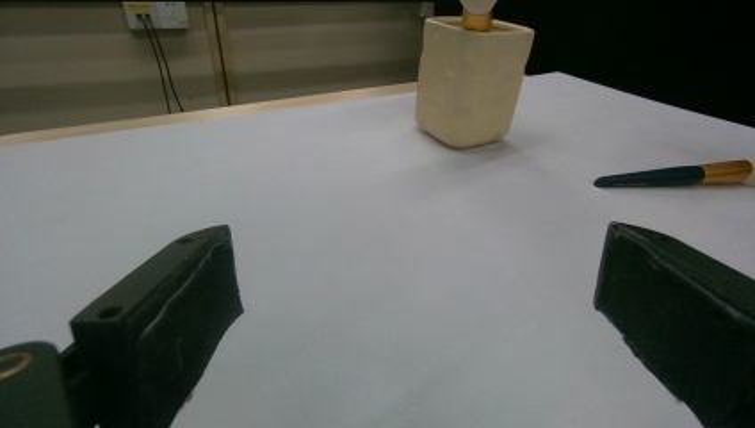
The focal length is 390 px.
### width of the cream square cup?
Approx. 9.7cm

### Find the distance between the cream square cup and the camera.
Approx. 32.9cm

